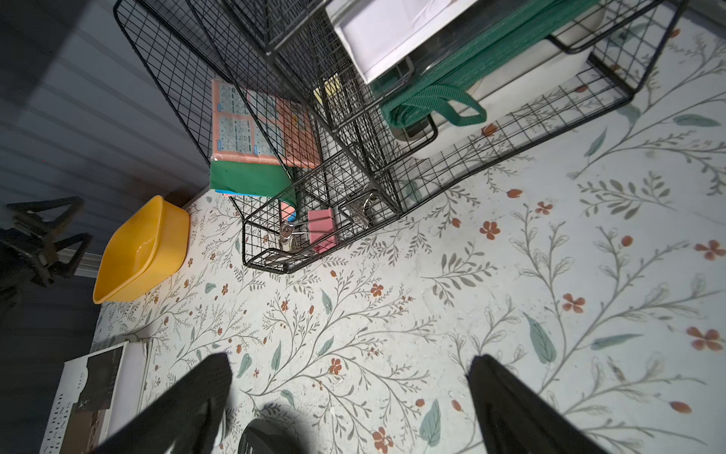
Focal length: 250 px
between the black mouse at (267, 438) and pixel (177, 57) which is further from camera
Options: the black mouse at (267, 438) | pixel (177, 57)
pixel (177, 57)
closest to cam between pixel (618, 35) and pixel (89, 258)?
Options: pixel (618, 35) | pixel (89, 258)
pixel (618, 35)
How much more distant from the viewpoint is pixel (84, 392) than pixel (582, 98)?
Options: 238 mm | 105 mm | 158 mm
238 mm
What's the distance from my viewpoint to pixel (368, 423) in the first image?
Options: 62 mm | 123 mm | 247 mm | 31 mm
247 mm
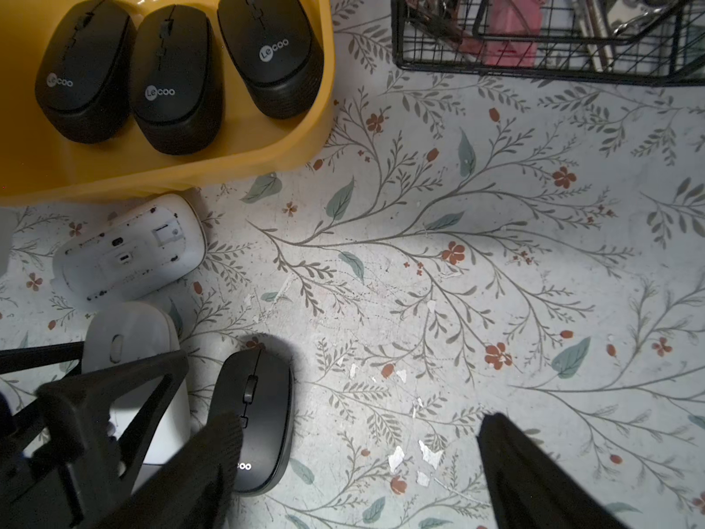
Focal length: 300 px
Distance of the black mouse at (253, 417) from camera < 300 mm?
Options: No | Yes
Yes
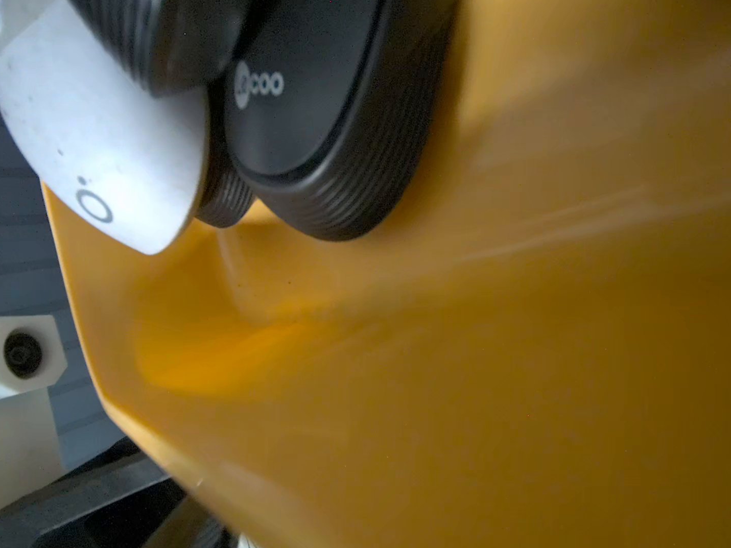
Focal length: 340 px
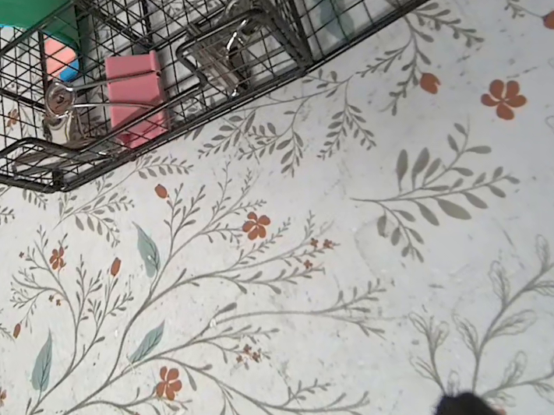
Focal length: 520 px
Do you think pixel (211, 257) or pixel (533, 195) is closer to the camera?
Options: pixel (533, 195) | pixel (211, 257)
pixel (533, 195)
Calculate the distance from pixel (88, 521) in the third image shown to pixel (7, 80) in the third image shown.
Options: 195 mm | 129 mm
129 mm
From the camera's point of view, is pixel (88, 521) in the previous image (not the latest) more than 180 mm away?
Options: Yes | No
No
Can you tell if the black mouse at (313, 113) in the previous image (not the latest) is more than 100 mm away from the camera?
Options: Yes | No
No
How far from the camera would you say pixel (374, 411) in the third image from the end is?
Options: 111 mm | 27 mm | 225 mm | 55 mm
225 mm
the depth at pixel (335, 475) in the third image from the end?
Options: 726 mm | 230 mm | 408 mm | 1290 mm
230 mm
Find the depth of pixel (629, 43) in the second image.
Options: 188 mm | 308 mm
188 mm
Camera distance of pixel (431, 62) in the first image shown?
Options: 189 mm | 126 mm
189 mm
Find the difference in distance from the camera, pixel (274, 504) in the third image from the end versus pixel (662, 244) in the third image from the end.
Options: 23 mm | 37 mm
37 mm
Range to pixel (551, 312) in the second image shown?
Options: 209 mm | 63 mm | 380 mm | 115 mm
209 mm
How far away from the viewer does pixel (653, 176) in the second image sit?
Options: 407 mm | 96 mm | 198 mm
198 mm
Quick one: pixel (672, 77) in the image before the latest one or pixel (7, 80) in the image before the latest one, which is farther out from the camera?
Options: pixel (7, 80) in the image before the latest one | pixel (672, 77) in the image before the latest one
pixel (7, 80) in the image before the latest one
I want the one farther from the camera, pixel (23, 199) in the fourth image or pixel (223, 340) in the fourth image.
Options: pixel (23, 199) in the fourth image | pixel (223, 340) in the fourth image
pixel (23, 199) in the fourth image
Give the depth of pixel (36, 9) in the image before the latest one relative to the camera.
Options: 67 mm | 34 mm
67 mm
